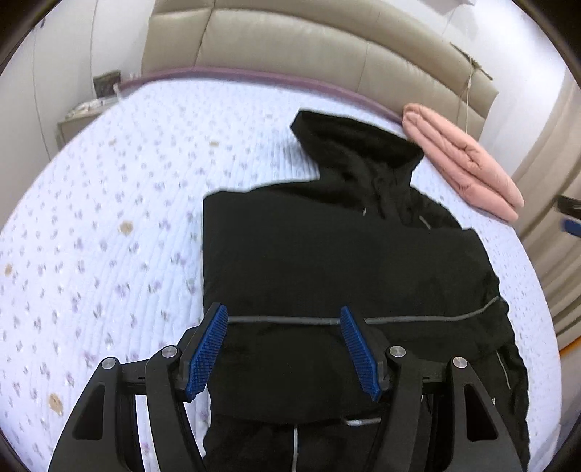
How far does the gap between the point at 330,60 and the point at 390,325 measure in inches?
36.28

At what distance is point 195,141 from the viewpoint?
13.39 inches

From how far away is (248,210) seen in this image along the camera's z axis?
0.227 m

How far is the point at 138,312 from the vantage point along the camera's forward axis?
0.159 m

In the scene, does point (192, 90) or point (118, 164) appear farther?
point (192, 90)

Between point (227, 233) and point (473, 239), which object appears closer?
point (227, 233)

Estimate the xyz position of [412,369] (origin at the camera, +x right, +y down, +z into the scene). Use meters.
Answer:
(0.044, 0.043, 0.061)

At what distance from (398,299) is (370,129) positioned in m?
0.320

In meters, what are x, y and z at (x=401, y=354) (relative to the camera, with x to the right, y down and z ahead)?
(0.044, 0.041, 0.069)

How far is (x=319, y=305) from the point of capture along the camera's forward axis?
18.2 cm

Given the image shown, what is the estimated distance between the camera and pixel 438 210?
0.287 metres

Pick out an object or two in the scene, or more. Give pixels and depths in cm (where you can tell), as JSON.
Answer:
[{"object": "quilted bed", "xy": [109, 218], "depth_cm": 20.4}, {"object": "black hoodie", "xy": [327, 261], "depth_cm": 21.0}, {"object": "headboard", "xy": [291, 47]}]

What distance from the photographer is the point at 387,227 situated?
0.830ft

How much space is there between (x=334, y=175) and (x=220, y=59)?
747 mm

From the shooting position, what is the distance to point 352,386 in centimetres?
14.2

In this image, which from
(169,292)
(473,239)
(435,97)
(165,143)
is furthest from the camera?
(435,97)

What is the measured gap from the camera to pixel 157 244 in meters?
0.205

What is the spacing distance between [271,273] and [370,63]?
3.171 feet
